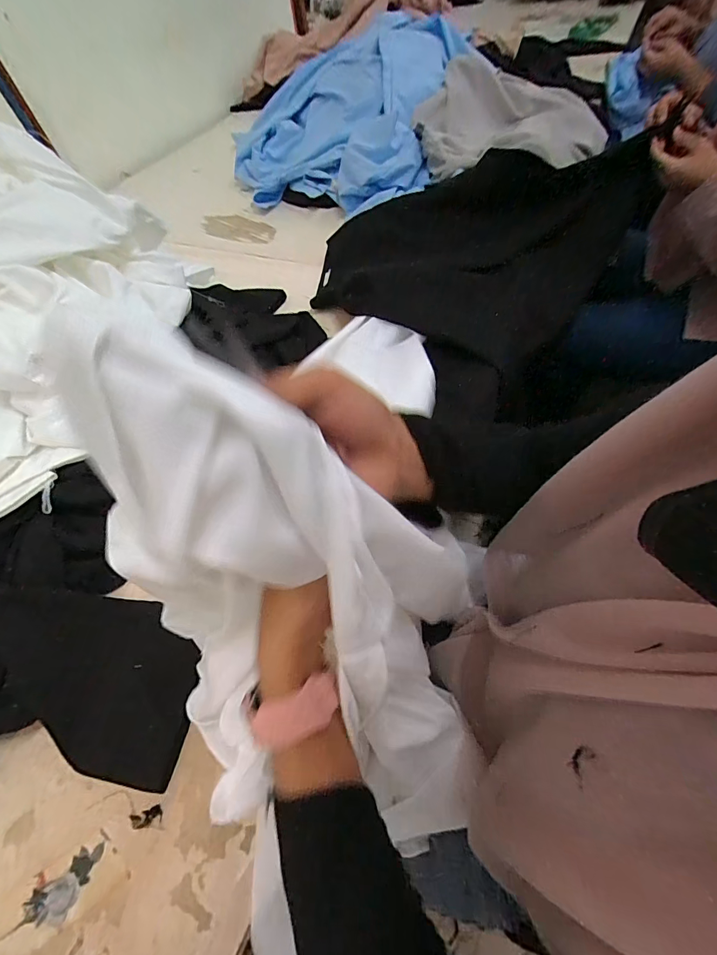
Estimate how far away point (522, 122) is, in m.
0.738
